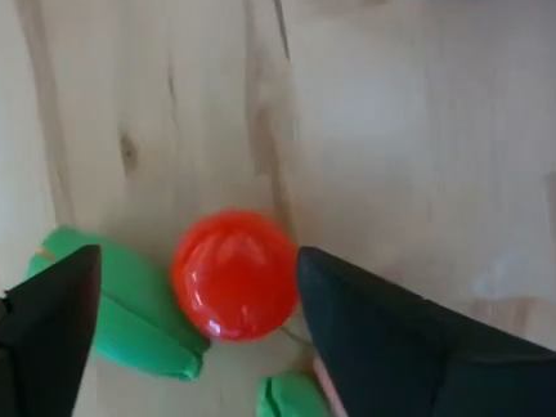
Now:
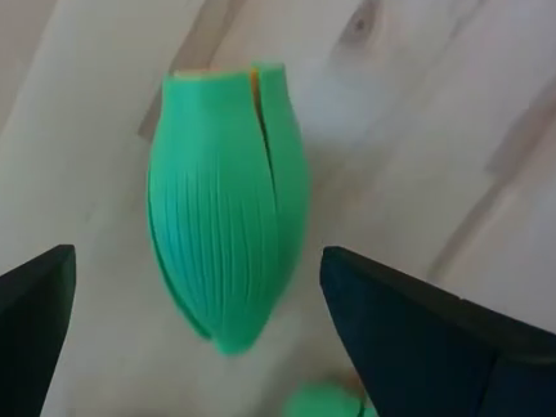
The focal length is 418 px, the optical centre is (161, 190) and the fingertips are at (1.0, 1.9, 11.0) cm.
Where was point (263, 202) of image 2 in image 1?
[116, 300]
